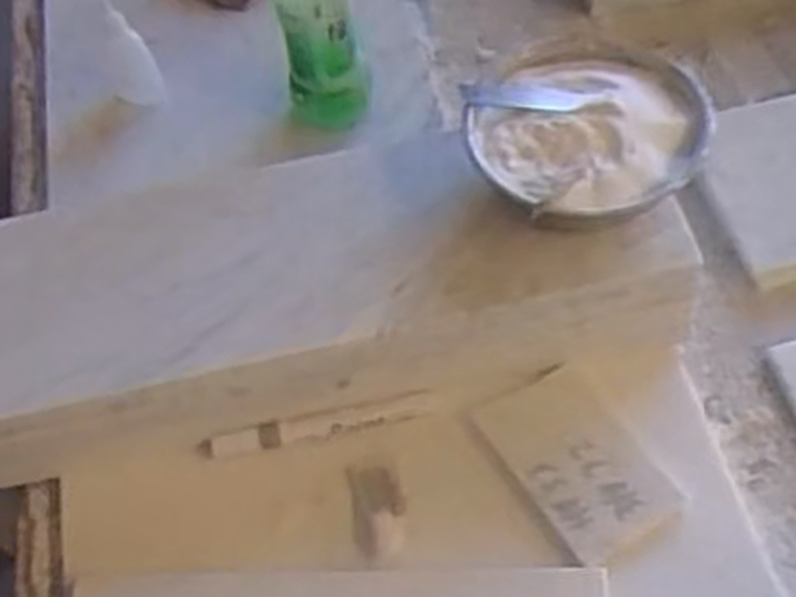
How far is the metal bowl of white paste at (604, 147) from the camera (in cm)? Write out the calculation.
Opposite edges: (462, 131), (713, 131)
Real size ~ 15.4 cm
Apparent size = 713 - 462 = 251 px
Focal length ~ 1090 px
Depth = focal length * real size / apparent size = 1090 * 15.4 / 251 = 66.9 cm
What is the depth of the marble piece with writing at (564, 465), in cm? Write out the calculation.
Opposite edges: (522, 388), (639, 540)
Real size ~ 11.6 cm
Apparent size = sqrt((639 - 522)**2 + (540 - 388)**2) = 192 px
Depth = focal length * real size / apparent size = 1090 * 11.6 / 192 = 65.9 cm
